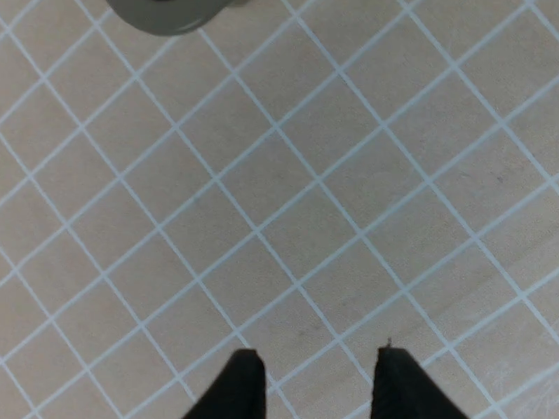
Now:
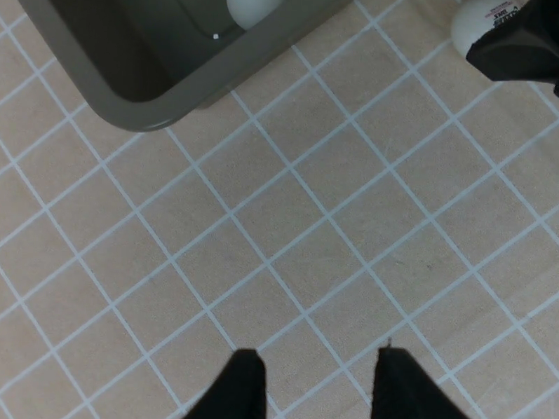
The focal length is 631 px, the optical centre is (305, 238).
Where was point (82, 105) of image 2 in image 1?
[107, 10]
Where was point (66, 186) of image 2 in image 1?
[100, 102]
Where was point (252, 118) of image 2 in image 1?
[294, 15]
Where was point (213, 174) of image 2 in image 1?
[255, 83]
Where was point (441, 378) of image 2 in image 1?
[510, 302]
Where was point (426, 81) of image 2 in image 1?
out of view
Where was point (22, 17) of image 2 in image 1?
out of view
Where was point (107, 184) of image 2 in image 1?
[143, 98]
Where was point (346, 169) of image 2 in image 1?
[404, 70]
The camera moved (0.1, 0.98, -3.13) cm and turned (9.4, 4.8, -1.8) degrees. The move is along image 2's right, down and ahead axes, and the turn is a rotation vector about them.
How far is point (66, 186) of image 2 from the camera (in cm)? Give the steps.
Same point in image 1: (100, 102)
Lens distortion: small
Without the rotation = (100, 102) rotated by (-9.4, -4.8, 1.8) degrees = (48, 198)
Parallax in x = 48 - 66 = -18 px
Pixels from centre = 48 - 305 = -257 px
Depth = (focal length * move right - pixels from centre * move ahead) / parallax = (631 * 0.1 - (-257) * (-3.13)) / (-18) = (63.1 - 804.41) / (-18) = -741.31 / (-18) = 41.2 cm
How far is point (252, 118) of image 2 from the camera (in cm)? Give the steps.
Same point in image 1: (294, 15)
Lens distortion: small
Without the rotation = (294, 15) rotated by (-9.4, -4.8, 1.8) degrees = (248, 124)
Parallax in y = 124 - 118 = 6 px, too small to triangulate
Depth by eye ≈ 40.1 cm
